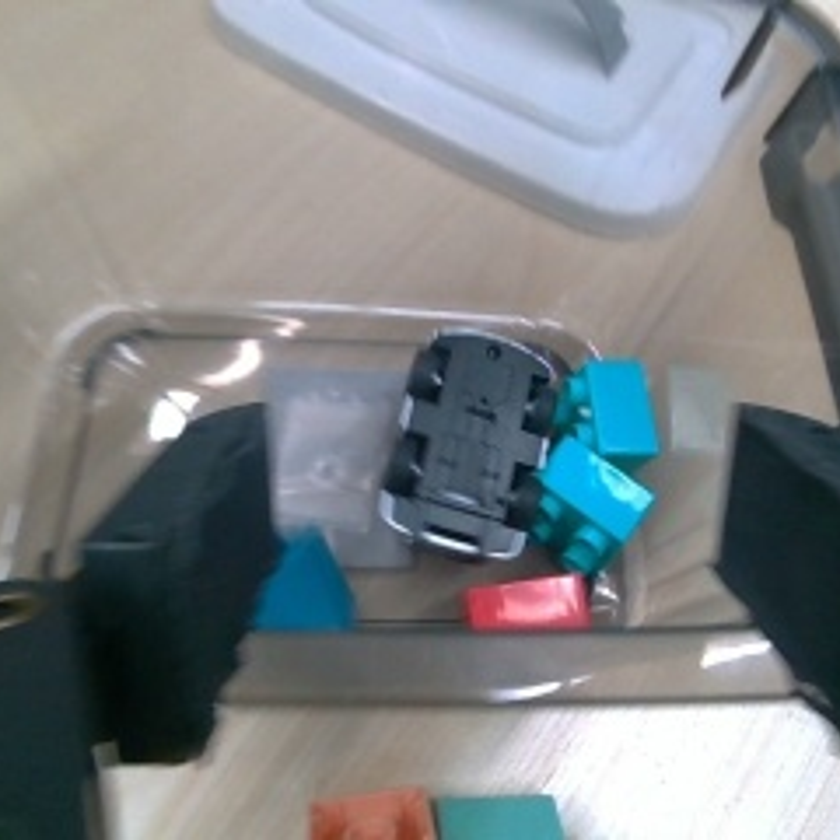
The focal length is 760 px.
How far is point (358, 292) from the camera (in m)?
0.286
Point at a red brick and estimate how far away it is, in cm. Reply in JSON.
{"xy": [530, 607], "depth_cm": 20.3}
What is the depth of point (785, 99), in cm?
17.7
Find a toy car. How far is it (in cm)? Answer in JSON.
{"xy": [474, 442], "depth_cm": 21.5}
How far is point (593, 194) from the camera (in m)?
0.301
